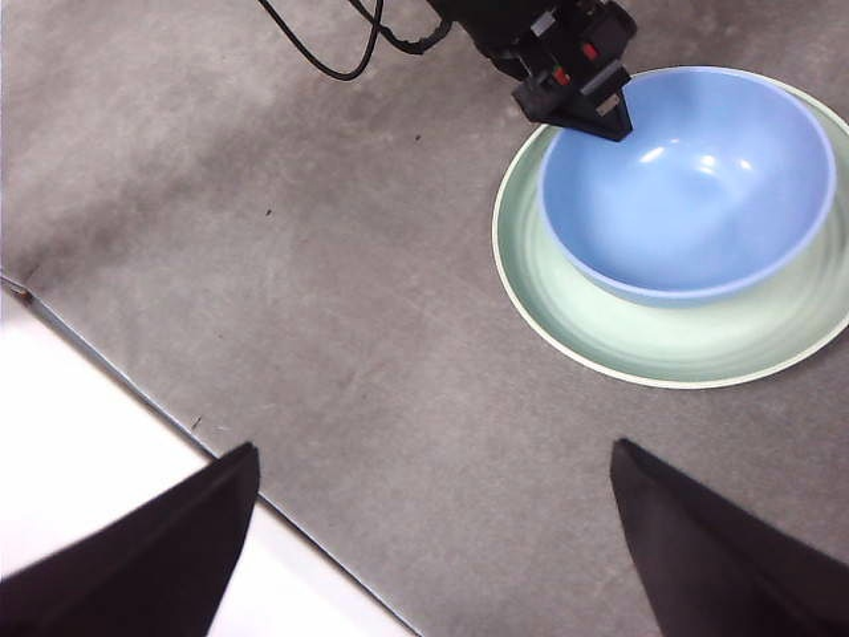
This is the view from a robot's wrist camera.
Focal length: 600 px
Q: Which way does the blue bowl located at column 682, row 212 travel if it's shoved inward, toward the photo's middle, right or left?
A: Left.
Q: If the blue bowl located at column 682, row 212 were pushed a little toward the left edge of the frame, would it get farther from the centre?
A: No.
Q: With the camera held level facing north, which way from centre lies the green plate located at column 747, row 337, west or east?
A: East.
